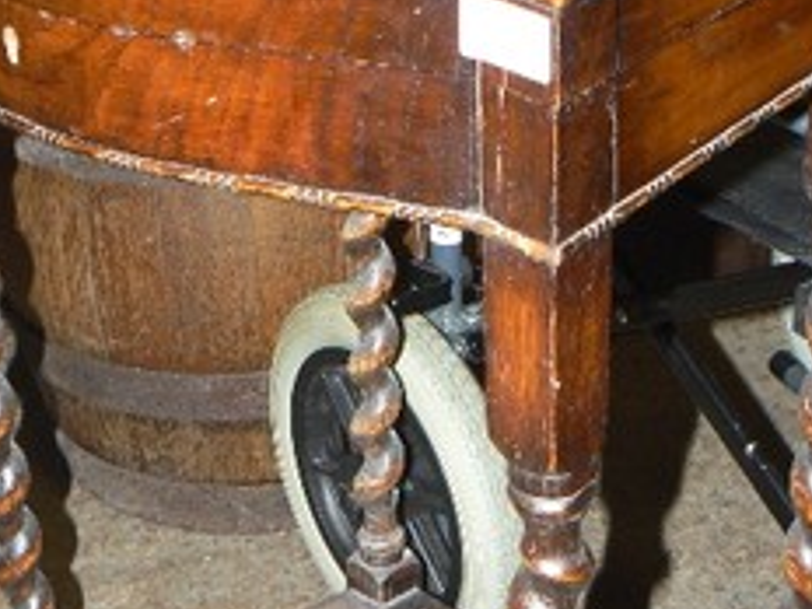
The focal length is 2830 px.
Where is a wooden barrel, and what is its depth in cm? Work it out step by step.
Position in the image: (155, 327)
Opposite edges: (82, 155), (243, 530)
Size in pixels = sqrt((243 - 82)^2 + (530 - 155)^2) = 408 px
True size: about 30.8 cm
Depth = focal length * true size / size in pixels = 2830 * 30.8 / 408 = 213.6 cm
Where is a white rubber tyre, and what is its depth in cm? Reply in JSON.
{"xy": [446, 442], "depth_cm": 195.5}
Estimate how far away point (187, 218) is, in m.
2.071
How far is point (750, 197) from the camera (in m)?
1.671
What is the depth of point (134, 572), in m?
2.243
